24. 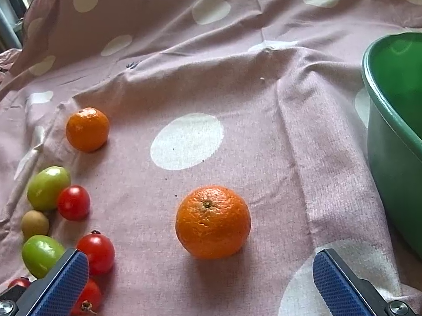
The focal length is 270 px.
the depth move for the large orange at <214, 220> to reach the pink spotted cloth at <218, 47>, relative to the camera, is farther
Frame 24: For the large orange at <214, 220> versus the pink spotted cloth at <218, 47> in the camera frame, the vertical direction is down.
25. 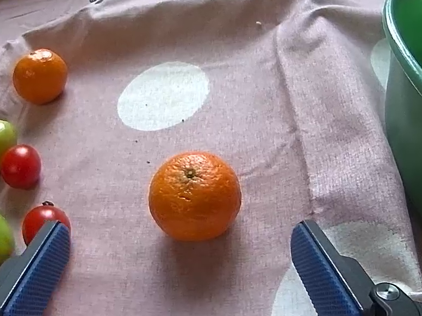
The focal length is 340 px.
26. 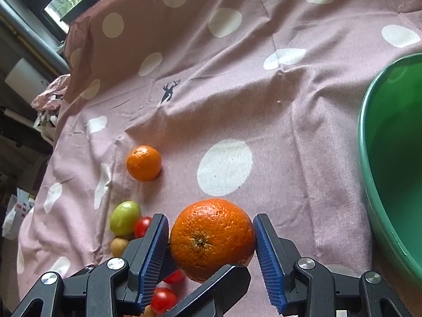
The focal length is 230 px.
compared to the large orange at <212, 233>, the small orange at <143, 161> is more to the left in this shot.
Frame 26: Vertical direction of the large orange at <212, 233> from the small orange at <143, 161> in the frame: down
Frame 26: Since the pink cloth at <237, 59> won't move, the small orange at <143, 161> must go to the right in the image to meet it.
